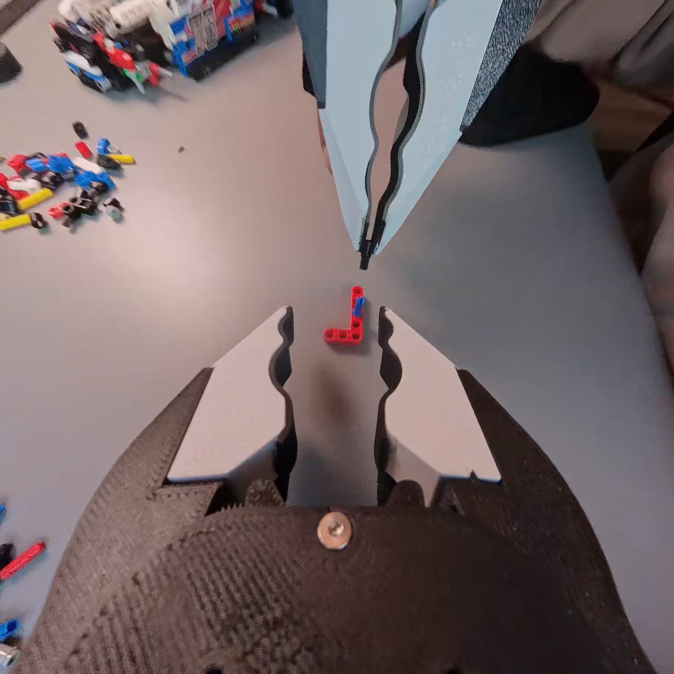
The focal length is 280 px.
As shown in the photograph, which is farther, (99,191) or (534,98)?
(534,98)

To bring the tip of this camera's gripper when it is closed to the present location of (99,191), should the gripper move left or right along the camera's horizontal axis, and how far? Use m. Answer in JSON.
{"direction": "left", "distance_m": 0.173}

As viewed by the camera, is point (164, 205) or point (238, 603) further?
point (164, 205)

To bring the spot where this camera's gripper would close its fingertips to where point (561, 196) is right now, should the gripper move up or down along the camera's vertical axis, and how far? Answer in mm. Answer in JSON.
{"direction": "up", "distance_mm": 107}

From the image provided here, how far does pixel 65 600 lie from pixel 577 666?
0.075 metres

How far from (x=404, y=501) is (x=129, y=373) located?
16.9 cm

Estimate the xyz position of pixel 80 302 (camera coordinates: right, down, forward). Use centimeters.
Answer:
(-16.0, -2.1, 17.6)

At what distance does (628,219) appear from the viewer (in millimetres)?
246

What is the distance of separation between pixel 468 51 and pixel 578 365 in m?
0.182

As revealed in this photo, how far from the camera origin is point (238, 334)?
176 mm

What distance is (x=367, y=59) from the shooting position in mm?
108

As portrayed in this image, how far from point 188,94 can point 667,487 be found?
0.458 metres

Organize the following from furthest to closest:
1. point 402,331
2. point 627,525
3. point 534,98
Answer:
point 534,98 → point 627,525 → point 402,331

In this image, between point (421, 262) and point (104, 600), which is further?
point (421, 262)

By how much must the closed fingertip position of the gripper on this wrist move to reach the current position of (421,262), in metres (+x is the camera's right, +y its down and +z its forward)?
(0.062, -0.040, 0.054)

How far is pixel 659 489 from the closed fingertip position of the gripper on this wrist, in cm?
20.4

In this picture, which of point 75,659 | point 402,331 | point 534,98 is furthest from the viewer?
point 534,98

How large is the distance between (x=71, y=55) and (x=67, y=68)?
0.131 ft

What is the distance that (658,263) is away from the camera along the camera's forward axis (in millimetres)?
197

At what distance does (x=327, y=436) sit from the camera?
156 mm

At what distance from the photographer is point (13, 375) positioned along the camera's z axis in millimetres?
156

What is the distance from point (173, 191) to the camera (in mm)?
215

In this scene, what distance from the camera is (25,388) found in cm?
15.4

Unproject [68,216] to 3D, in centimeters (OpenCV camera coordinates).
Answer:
(-18.3, -8.2, 19.2)

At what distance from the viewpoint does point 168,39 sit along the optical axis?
24.8 centimetres

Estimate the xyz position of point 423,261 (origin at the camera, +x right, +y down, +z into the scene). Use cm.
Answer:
(6.4, -5.5, 20.7)

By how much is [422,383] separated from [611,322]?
19.9 centimetres
